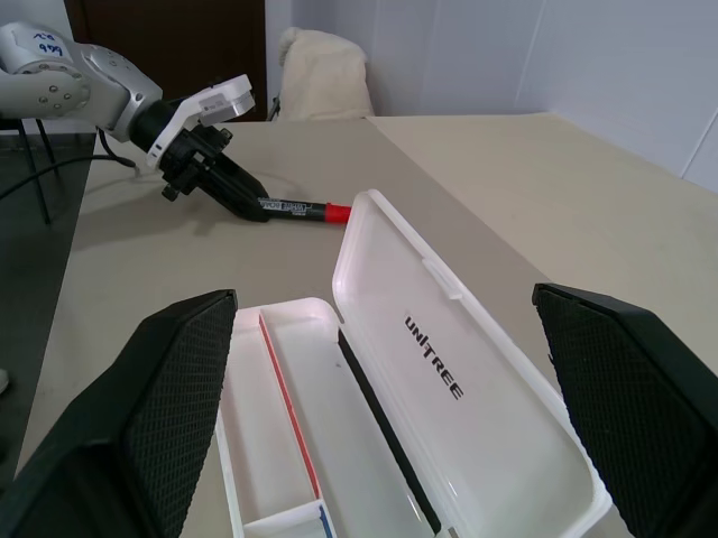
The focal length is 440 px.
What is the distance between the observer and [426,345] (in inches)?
8.88

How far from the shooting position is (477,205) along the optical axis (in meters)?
0.520

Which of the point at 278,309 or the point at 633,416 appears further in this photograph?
the point at 278,309

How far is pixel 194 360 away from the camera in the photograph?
0.076m

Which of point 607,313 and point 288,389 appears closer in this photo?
point 607,313

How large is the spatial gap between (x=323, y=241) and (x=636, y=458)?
350 mm

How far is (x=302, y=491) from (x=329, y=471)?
1.8 cm

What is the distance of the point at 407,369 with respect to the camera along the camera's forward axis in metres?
0.240

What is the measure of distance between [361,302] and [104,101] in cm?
27.6

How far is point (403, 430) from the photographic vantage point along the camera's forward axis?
0.778ft

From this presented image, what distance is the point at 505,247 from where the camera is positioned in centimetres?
44.9

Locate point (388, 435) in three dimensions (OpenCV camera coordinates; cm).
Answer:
(2.1, 9.7, 25.8)

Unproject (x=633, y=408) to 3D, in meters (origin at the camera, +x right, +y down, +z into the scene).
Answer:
(0.043, 0.022, 0.068)

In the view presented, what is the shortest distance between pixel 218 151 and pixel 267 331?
7.22 inches

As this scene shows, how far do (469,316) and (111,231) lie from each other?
337mm

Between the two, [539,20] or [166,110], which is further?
[539,20]

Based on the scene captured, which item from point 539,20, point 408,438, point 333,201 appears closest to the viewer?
point 408,438

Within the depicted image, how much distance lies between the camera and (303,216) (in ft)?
1.409

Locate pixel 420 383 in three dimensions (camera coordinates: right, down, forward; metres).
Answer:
(0.035, 0.060, 0.232)

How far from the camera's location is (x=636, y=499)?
68 mm

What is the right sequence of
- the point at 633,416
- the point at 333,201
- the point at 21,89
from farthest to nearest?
the point at 333,201
the point at 21,89
the point at 633,416

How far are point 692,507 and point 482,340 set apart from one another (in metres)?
0.130

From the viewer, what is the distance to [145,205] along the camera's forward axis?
438 mm
